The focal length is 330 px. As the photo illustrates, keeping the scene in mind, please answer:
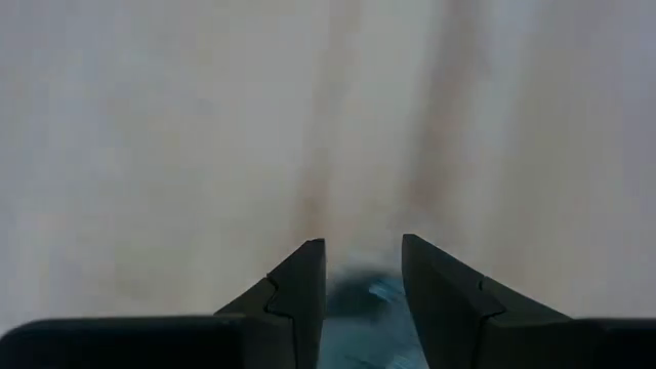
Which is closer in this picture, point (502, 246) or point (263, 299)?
point (263, 299)

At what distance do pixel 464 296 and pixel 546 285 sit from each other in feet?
0.38

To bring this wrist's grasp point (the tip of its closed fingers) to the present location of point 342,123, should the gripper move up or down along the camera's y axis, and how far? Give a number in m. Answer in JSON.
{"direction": "up", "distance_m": 0.049}

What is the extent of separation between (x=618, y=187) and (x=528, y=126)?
4.9 cm

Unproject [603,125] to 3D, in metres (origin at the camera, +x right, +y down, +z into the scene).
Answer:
(0.122, -0.028, 0.147)

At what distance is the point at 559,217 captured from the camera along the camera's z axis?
15.1cm

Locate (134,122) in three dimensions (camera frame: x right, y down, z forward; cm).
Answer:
(-9.3, -3.1, 15.6)

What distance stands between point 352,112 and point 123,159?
11.1 centimetres

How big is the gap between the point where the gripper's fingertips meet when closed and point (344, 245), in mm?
48

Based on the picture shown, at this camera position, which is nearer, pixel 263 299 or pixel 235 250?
pixel 263 299

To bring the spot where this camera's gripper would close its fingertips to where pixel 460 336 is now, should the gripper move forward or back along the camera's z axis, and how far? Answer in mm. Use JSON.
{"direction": "back", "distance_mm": 42}

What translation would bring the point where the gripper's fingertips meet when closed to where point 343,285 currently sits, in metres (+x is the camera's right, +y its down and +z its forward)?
(-0.004, 0.027, 0.048)

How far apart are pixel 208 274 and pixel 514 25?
0.595 feet

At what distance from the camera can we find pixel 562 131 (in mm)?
148

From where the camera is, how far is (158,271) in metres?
0.16

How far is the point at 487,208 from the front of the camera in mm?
152

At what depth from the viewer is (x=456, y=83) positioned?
0.15 metres

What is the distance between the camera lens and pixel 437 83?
0.15m

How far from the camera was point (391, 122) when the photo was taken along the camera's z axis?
151 millimetres

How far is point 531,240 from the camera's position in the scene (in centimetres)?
15.2

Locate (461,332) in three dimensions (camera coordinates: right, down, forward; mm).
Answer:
(27, 29, 67)

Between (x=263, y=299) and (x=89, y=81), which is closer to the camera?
(x=263, y=299)

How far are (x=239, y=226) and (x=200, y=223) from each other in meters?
0.02

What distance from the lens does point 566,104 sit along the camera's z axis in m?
0.15

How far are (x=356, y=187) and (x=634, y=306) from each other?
14.0 cm
